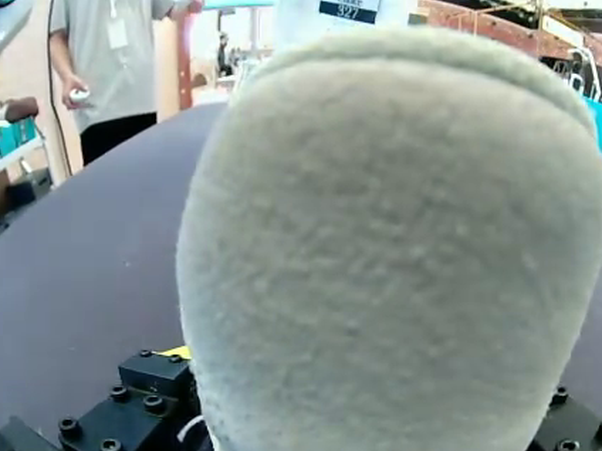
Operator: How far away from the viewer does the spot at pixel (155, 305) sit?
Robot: Approximately 6.2 in.
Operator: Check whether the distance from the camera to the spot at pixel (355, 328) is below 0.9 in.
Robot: Nope.
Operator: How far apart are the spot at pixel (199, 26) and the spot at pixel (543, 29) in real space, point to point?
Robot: Approximately 241.8 in.
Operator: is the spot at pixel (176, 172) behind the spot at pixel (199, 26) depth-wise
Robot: Nope.
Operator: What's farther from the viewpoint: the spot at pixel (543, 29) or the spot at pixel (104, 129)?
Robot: The spot at pixel (543, 29).
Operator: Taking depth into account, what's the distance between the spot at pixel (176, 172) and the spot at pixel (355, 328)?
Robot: Approximately 13.9 in.
